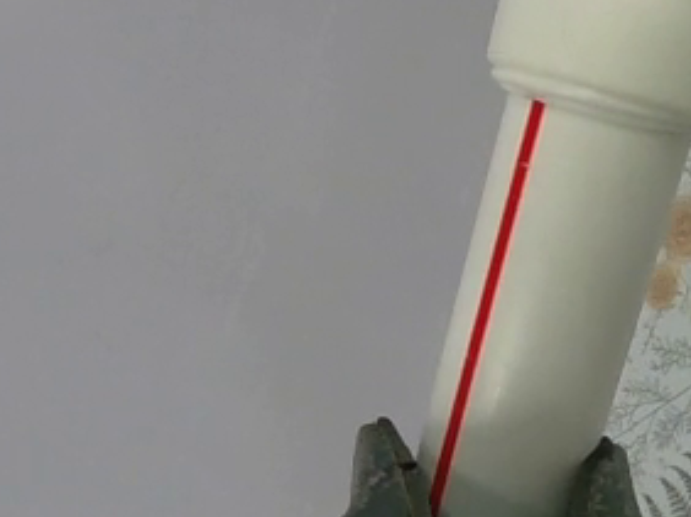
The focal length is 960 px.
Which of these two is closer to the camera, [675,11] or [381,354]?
[675,11]

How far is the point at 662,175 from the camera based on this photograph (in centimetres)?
11.2

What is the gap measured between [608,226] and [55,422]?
47.3cm

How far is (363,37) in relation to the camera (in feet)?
1.65

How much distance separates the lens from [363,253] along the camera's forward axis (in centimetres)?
57.3

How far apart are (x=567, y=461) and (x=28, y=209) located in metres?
0.39

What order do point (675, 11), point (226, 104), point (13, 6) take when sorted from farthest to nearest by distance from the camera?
point (226, 104) → point (13, 6) → point (675, 11)

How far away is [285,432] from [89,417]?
125 mm

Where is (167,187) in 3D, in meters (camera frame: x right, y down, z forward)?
(-0.085, -0.034, 0.497)

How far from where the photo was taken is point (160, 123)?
0.48 metres

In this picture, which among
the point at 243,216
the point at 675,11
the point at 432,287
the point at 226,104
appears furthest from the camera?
the point at 432,287

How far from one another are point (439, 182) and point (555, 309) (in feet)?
1.50

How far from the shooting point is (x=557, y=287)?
0.11 meters

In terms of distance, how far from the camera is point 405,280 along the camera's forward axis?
0.60m

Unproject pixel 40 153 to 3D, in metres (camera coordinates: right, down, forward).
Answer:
(-0.133, -0.046, 0.462)

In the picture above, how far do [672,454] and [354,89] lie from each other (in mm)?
288

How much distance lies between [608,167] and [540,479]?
41 mm

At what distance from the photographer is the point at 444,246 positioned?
0.60 m

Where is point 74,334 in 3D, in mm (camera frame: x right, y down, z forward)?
(-135, 40, 518)

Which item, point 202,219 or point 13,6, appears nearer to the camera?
point 13,6

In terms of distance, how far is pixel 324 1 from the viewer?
48.2cm

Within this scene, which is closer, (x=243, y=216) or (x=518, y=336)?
(x=518, y=336)

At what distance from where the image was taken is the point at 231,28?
47.0 cm
